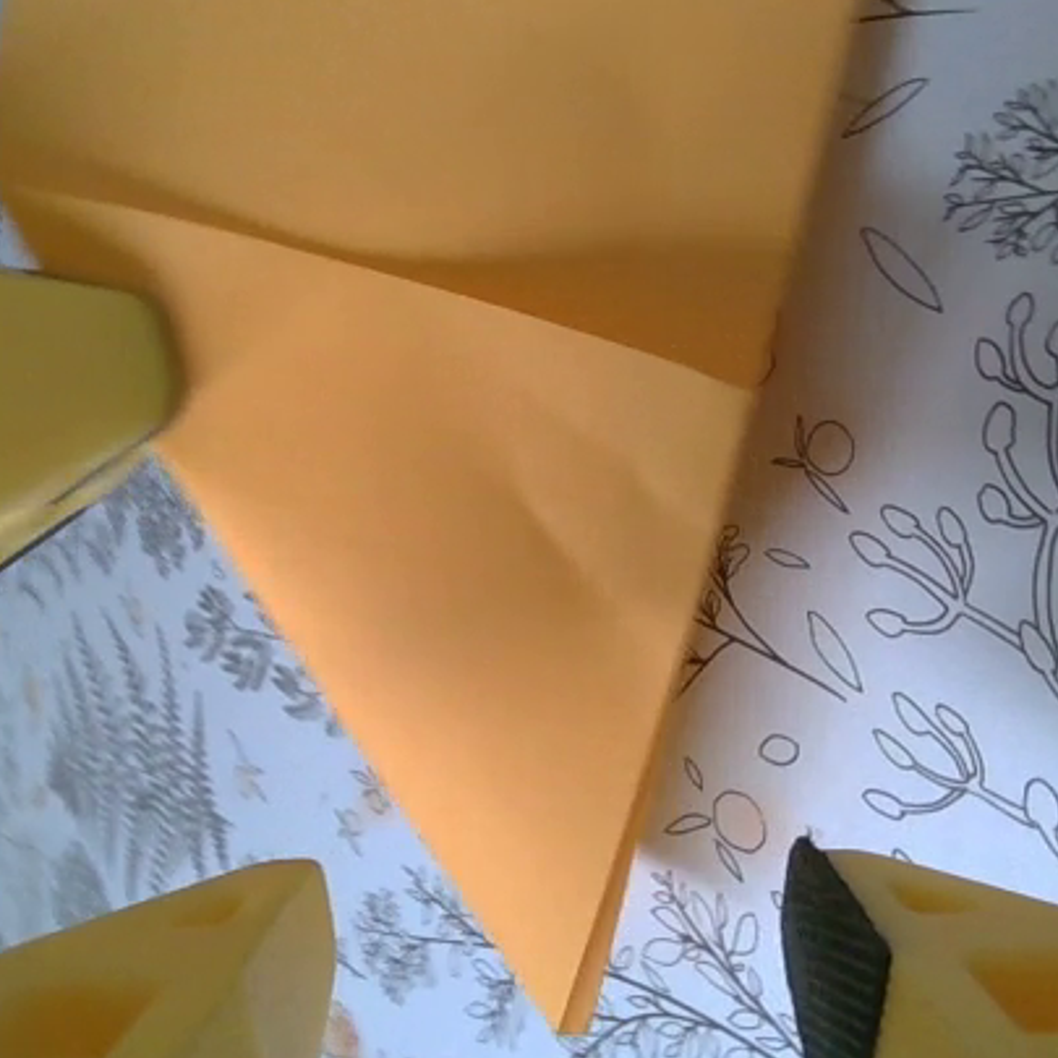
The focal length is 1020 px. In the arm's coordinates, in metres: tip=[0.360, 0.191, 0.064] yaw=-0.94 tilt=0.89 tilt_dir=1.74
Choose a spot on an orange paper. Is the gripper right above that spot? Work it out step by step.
Orange paper: at (450, 163)
Going straight down, the gripper lands at: (868, 767)
Error right in the picture ≈ -0.029 m
Error up in the picture ≈ 0.074 m
Picture right, in the arm's axes = (cos(yaw), sin(yaw)) = (cos(-0.94), sin(-0.94)) = (0.590, -0.808)
Picture up, in the arm's axes = (-sin(yaw), cos(yaw)) = (0.808, 0.590)
Move = error right × picture right + error up × picture up = -0.029 × (0.590, -0.808) + 0.074 × (0.808, 0.590) = (0.043, 0.067) m
Goal = tip + move = (0.360, 0.191) + (0.043, 0.067) = (0.403, 0.258) m
Length of the move = √(0.043² + 0.067²) = 0.080 m
Lined up (within 0.02 m)? 0.080 ≥ 0.02, so no
